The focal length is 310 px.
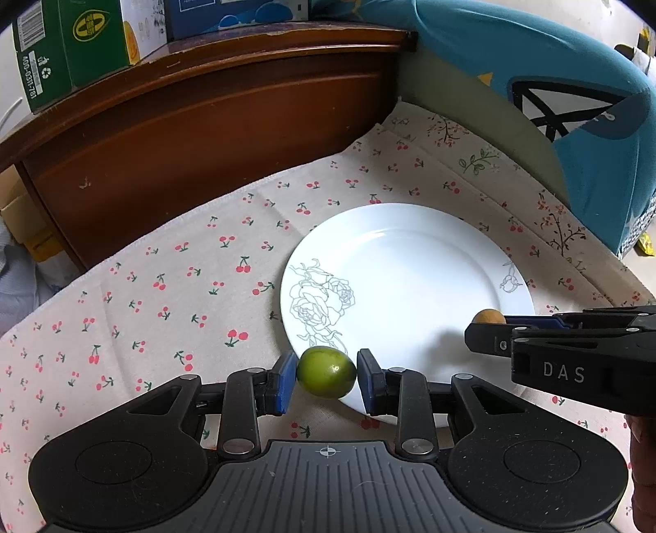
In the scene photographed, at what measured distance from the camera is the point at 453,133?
0.936 feet

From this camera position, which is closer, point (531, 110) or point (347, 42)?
point (531, 110)

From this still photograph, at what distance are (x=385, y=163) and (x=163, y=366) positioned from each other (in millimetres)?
314

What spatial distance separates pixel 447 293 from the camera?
239mm

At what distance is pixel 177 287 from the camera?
0.239m

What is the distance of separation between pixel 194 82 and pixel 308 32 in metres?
0.120

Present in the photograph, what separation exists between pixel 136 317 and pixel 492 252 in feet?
1.049

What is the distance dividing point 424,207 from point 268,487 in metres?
0.285

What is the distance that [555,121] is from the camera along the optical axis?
0.180 meters

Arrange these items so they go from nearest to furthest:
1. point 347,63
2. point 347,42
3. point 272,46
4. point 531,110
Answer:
point 531,110 < point 272,46 < point 347,42 < point 347,63

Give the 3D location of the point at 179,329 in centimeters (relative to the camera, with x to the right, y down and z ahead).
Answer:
(-11.5, 3.6, 21.5)

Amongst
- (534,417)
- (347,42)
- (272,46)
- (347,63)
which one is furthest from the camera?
(347,63)

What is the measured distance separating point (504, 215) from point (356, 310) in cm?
18.5

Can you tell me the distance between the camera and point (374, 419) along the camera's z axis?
0.593 ft

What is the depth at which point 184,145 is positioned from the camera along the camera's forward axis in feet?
0.897

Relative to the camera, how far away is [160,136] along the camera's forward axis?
25.1 cm

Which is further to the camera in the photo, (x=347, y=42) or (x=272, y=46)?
(x=347, y=42)

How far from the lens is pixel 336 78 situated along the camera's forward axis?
294 millimetres

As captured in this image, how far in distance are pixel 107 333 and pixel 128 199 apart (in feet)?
0.521

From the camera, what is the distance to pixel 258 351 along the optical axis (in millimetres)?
210

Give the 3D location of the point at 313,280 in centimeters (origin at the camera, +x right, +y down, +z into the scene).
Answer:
(-1.1, -0.2, 23.5)

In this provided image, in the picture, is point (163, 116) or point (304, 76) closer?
point (163, 116)

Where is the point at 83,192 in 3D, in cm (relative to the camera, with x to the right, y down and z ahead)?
(-26.4, -9.8, 24.1)
